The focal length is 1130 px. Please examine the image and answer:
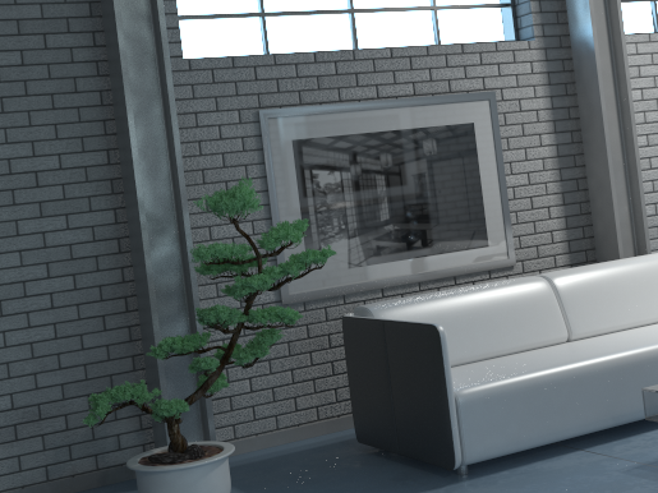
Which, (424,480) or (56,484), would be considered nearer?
(424,480)

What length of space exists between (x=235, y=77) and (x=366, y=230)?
3.54 ft

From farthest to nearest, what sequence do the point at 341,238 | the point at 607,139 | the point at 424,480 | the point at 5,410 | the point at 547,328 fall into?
the point at 607,139 > the point at 341,238 > the point at 547,328 > the point at 5,410 > the point at 424,480

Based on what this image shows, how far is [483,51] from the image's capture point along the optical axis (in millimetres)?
6469

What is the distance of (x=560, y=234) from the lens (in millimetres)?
6698

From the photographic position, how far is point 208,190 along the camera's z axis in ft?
18.7

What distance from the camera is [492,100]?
6469 millimetres

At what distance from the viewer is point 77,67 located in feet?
17.7

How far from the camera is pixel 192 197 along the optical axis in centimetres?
566

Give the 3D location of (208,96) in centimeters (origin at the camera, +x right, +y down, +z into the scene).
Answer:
(-61, -76, 571)

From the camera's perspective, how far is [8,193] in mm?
5253

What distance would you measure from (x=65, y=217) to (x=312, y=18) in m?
1.81

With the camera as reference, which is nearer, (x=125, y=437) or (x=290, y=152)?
(x=125, y=437)

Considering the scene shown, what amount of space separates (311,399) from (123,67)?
6.50 feet

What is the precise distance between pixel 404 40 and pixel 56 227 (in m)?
2.32

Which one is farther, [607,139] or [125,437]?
[607,139]

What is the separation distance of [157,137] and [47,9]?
0.80 meters

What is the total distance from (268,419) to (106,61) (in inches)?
77.7

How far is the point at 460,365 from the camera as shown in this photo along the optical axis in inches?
212

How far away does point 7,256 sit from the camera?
17.2 ft

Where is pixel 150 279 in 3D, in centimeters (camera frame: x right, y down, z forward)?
(-83, 15, 525)

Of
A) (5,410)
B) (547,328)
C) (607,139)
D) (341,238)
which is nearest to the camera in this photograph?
(5,410)

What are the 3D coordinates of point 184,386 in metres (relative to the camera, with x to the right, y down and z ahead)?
(-0.68, 0.66, 5.41)
